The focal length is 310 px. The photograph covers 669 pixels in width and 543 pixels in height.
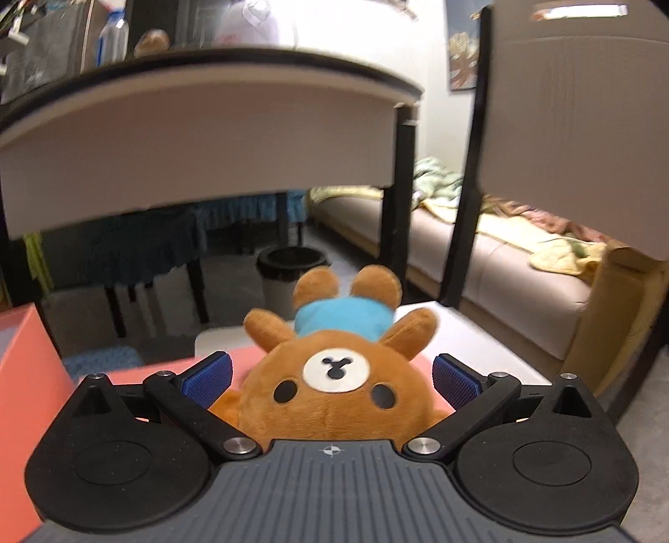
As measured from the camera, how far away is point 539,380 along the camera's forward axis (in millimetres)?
288

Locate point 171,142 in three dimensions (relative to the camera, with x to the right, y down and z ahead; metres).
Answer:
(-0.213, -0.186, 0.352)

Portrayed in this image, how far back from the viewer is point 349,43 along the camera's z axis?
1898 millimetres

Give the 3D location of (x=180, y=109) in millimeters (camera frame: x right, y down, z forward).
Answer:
(-197, -225, 332)

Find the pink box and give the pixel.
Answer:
[25, 376]

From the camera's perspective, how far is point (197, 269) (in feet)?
3.510

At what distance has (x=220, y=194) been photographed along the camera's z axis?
41.9cm

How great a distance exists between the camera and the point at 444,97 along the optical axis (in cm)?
205.8

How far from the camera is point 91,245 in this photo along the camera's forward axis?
84.4cm

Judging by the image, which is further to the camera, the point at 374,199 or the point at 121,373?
the point at 374,199

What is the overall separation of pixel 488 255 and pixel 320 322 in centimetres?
74.3

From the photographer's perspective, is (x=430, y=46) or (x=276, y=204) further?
(x=430, y=46)

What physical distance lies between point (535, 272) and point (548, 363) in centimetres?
23.8

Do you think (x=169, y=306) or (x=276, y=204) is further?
(x=276, y=204)

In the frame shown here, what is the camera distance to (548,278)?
0.637m

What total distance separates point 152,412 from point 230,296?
1.349 metres

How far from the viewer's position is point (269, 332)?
0.725ft

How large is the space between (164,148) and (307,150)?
207 mm
